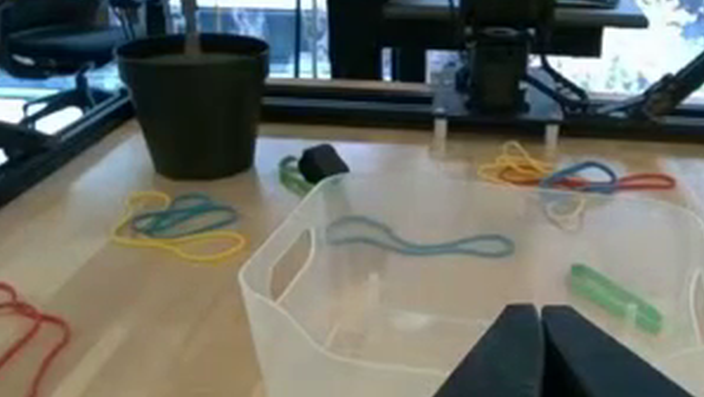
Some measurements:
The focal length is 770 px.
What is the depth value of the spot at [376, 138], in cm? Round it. about 72 cm
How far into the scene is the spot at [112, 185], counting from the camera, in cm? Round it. about 62 cm
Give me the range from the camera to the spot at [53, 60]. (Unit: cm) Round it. about 297 cm
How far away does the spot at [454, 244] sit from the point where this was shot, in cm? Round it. about 42 cm
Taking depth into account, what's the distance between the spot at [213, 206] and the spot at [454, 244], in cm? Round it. about 22 cm
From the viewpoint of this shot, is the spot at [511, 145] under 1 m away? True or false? true
